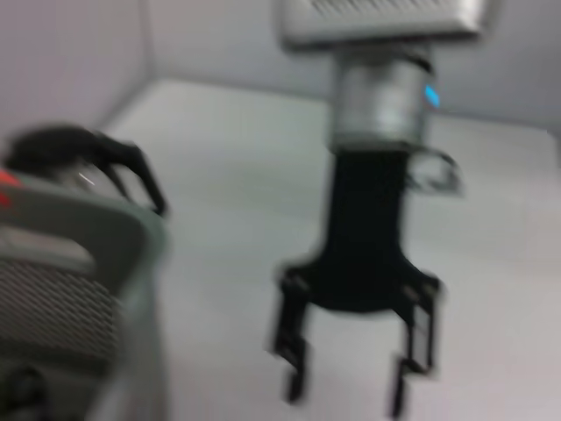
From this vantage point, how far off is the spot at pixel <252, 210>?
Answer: 0.598 m
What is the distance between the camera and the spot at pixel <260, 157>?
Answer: 0.678 m
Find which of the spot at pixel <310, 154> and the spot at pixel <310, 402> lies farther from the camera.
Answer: the spot at pixel <310, 154>
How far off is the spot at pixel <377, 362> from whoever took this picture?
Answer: 0.447 m
